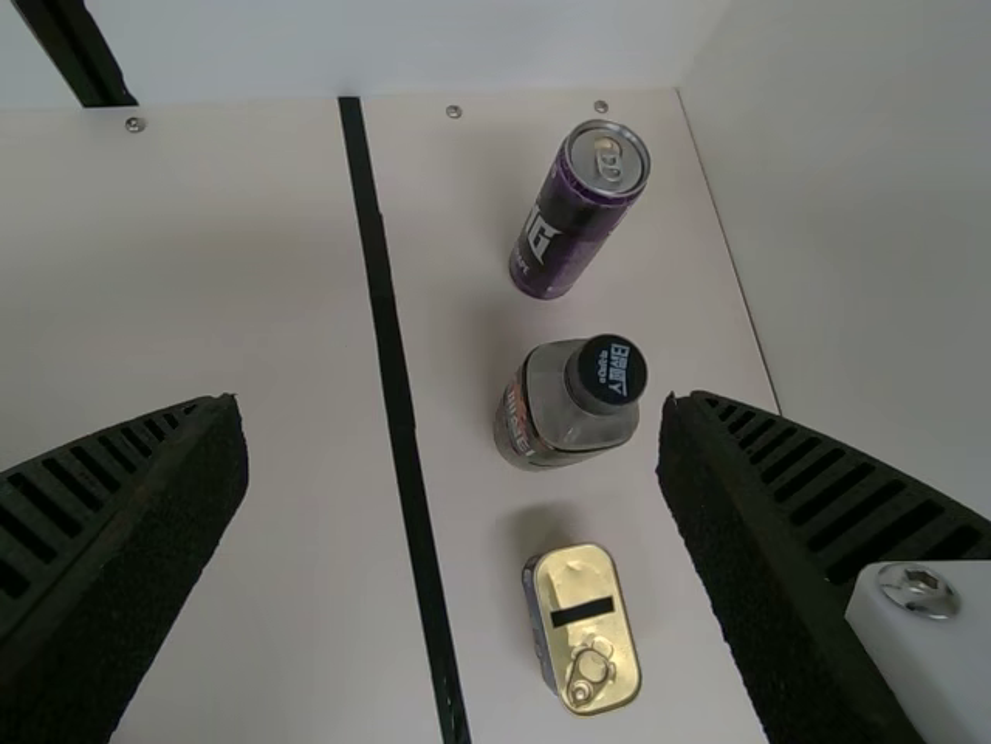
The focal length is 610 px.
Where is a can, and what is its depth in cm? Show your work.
Pixel: (600, 169)
Edges: (541, 192), (614, 229)
Apparent span = √((614 - 541)² + (229 - 192)²) = 82 px
Real span ≈ 5.2 cm
Depth = focal length × real span / apparent span = 610 × 5.2 / 82 = 38.7 cm
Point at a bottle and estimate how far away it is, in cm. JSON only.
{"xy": [569, 409], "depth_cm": 32.8}
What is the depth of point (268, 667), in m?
0.38
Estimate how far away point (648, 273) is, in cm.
52.4
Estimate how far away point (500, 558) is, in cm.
43.2
